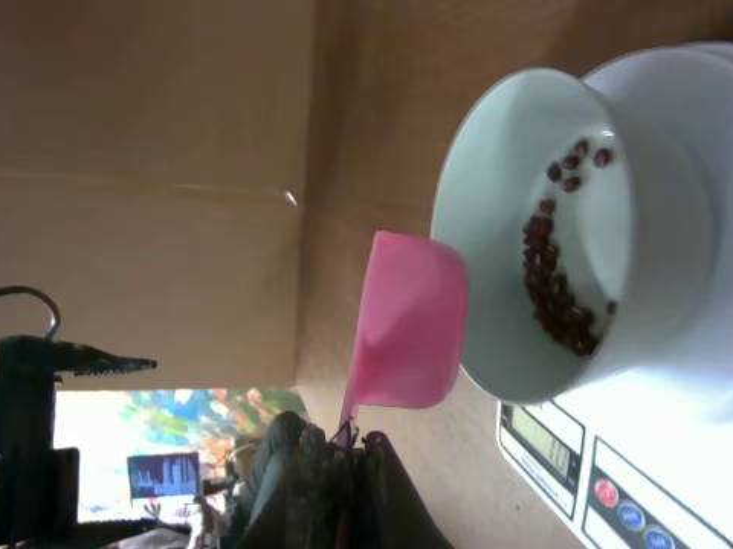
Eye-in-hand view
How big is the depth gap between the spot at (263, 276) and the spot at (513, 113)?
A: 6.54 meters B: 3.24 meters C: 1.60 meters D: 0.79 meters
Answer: D: 0.79 meters
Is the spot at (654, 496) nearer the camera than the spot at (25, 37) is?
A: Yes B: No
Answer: A: Yes
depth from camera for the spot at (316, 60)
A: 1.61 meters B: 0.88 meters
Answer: B: 0.88 meters
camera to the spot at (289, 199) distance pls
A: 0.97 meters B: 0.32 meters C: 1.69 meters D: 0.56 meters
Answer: A: 0.97 meters
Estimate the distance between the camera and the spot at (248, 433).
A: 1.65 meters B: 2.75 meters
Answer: B: 2.75 meters
